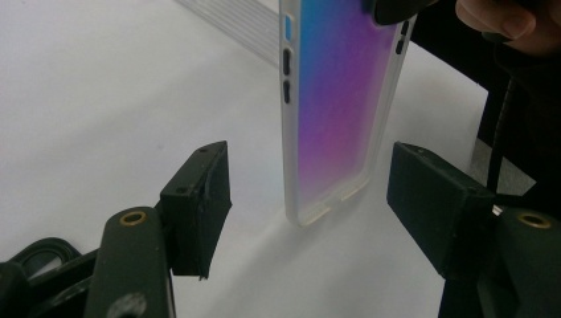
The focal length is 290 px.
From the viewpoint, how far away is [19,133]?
200mm

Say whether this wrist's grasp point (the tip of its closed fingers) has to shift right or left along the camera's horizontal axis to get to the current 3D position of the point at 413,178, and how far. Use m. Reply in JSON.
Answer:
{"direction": "right", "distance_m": 0.030}

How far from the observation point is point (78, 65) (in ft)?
0.806

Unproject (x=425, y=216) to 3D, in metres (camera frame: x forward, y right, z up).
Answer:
(0.081, 0.041, -0.016)

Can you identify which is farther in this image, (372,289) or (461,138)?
(461,138)

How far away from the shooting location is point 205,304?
178 millimetres

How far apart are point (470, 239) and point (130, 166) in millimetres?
212

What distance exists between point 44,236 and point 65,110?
0.100m

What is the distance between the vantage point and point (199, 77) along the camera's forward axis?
27.9cm

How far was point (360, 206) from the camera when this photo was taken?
254 mm

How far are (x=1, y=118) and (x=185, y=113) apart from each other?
125 mm

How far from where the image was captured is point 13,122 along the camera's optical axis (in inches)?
8.02

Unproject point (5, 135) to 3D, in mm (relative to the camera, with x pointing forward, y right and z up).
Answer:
(197, -190, 16)

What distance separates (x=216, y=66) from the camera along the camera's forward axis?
294 millimetres

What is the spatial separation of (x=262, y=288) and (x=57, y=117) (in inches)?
7.77

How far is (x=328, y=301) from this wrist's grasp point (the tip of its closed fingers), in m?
0.135

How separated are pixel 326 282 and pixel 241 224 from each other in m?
0.075

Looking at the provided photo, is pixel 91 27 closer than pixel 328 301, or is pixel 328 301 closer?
pixel 328 301

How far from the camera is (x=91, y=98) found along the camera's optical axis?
232 mm

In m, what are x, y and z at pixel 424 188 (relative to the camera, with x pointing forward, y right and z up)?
(0.082, 0.041, -0.008)

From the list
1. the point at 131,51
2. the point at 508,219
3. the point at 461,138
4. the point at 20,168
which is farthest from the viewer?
the point at 461,138

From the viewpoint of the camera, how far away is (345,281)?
213mm

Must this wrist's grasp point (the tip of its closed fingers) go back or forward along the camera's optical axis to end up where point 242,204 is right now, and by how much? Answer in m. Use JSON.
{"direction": "forward", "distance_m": 0.109}

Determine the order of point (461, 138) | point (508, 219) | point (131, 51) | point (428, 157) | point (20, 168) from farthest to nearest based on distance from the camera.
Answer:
point (461, 138) > point (131, 51) > point (20, 168) > point (428, 157) > point (508, 219)

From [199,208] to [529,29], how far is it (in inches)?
7.94

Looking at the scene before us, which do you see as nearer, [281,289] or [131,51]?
[281,289]

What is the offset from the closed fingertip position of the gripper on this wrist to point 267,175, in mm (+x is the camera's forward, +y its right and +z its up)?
(130, -20, -12)
